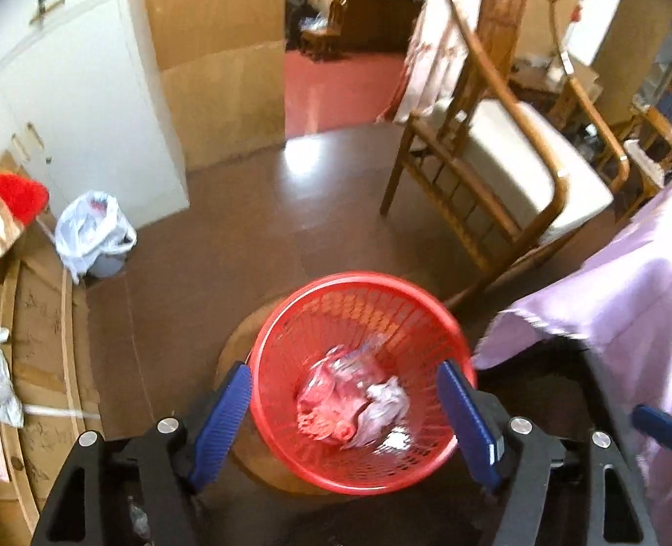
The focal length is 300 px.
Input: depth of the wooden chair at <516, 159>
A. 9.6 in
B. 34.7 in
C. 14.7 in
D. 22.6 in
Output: D
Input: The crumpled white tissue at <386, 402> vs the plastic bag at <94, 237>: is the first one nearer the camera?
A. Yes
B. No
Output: A
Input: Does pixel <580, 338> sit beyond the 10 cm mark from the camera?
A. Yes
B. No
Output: A
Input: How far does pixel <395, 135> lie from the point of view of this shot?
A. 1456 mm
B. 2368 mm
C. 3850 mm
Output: A
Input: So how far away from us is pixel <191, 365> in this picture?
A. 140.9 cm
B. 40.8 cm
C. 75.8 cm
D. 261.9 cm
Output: C
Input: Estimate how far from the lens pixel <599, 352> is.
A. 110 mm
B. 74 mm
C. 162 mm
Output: C
